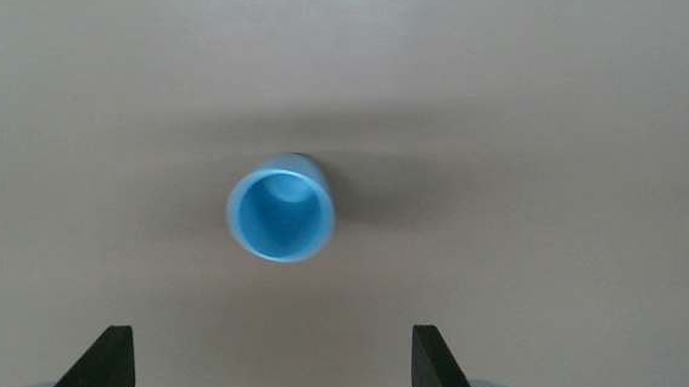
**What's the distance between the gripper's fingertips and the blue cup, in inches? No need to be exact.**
Around 12 inches, I'd say.

